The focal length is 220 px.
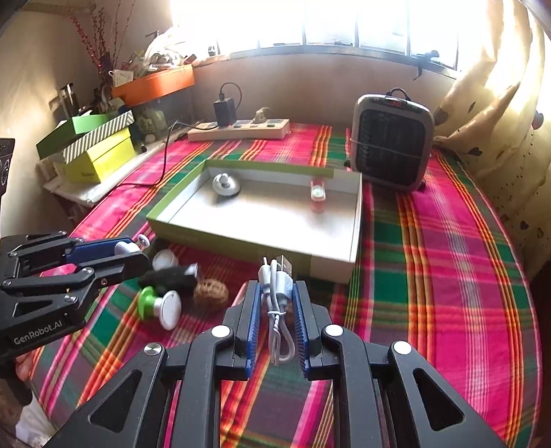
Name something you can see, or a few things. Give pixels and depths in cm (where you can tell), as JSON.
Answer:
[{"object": "plaid tablecloth", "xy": [439, 249], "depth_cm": 21.3}, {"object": "white cable", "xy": [277, 296]}, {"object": "small space heater", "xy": [391, 141], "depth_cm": 25.5}, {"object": "heart-print curtain", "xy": [512, 107]}, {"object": "power strip", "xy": [239, 129], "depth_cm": 47.7}, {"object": "black charger", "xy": [225, 110], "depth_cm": 47.4}]

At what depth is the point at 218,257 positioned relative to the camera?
0.770 feet

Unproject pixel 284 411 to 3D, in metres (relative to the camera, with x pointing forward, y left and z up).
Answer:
(0.120, -0.007, -0.135)

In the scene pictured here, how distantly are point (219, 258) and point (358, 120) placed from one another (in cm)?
25.0

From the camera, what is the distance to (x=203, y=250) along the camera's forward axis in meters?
0.242

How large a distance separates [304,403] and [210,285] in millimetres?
124

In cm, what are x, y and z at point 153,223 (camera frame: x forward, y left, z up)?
(24.1, 14.7, 0.2)

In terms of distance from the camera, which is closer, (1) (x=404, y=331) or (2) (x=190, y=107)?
(1) (x=404, y=331)

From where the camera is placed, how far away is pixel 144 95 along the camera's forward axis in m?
0.480

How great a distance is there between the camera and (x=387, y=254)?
0.218 m

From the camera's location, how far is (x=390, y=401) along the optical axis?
49 mm

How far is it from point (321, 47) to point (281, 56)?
4.48 inches

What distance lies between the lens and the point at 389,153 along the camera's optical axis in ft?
0.870

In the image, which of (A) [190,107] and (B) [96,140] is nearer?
(B) [96,140]

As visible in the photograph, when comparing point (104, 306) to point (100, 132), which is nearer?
point (104, 306)

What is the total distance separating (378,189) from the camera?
30.4 cm

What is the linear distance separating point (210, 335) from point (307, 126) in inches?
21.61

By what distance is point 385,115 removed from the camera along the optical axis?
0.788ft
